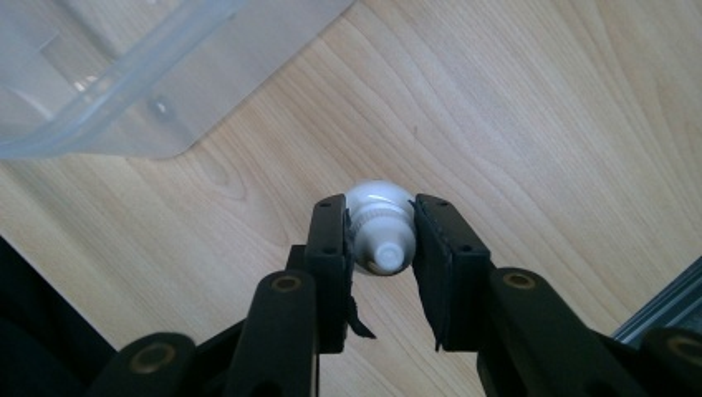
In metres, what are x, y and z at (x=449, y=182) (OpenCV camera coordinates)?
(0.060, -0.010, 0.217)

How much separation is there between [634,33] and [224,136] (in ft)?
0.839

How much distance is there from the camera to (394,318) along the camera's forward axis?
0.721 ft

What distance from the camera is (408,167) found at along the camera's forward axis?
21.5 centimetres

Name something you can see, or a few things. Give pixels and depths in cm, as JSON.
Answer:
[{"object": "small white bottle", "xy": [379, 225], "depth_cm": 9.5}]

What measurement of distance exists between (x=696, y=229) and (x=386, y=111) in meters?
0.211

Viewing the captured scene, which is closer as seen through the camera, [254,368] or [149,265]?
[254,368]

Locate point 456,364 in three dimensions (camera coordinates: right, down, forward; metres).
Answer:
(0.066, 0.103, 0.223)

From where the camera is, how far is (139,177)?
8.15 inches

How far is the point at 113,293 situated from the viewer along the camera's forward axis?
8.24 inches

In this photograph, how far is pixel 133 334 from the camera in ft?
0.692

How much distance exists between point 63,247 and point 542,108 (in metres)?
0.295

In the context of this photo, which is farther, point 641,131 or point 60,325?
point 60,325

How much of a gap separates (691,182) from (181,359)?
29.8 cm

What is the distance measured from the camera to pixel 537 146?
21.9cm

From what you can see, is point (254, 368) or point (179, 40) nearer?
point (254, 368)

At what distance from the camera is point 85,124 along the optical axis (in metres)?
0.111

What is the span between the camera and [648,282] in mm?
228
